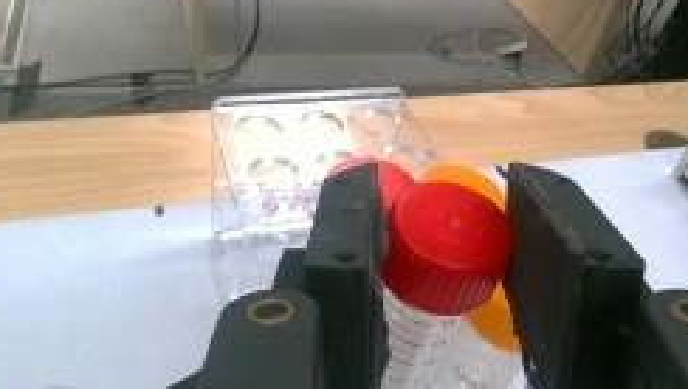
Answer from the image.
Estimate depth: the red-capped tube at [446, 252]. Reply in plain English.
It's 99mm away.
Distance from camera to the point at [26, 128]: does it exceed 140mm?
Yes
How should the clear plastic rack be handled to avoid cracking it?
Gently, without dropping or squeezing it
How much is the distance from the red-capped tube at [446, 252] to the point at [111, 94]? Reply in plain English.
~1537mm
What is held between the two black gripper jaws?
A red-capped tube
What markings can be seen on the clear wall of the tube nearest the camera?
It has a series of short dark graduation lines.
distance camera the point at [585, 319]
Reply in plain English.
It's about 75mm away.
